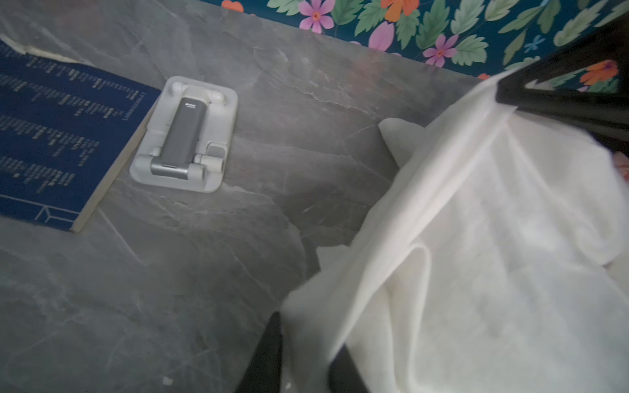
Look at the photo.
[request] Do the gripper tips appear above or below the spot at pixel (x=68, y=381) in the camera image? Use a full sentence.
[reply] The gripper tips appear above the spot at pixel (x=68, y=381) in the camera image.
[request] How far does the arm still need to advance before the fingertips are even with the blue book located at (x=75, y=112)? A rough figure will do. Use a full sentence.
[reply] To be level with the blue book located at (x=75, y=112), the gripper must still advance 5 in.
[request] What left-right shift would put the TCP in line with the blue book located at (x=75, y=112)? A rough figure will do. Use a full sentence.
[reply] The TCP must translate sideways to align with the blue book located at (x=75, y=112), by 7 in to the left.
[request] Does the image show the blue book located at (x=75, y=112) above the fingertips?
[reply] Yes.
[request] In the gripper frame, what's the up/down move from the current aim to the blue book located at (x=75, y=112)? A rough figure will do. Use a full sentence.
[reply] The gripper-frame vertical offset from the gripper line to the blue book located at (x=75, y=112) comes out to 3 in up.
